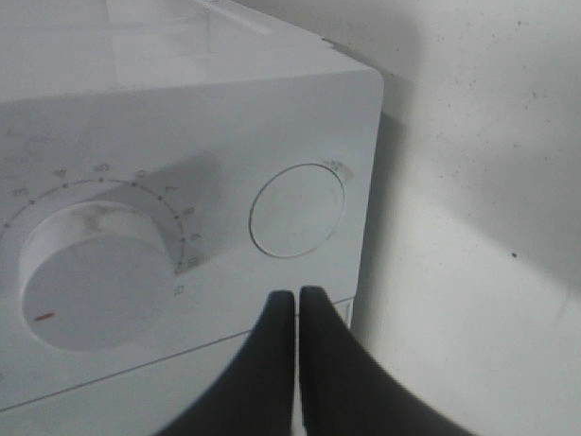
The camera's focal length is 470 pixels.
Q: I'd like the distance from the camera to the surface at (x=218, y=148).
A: 12.7 cm
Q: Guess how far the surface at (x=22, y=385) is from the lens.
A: 14.2 cm
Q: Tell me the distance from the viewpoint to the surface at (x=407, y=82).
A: 16.6 cm
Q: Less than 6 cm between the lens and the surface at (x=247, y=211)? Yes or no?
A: No
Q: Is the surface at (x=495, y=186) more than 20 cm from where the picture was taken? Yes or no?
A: No
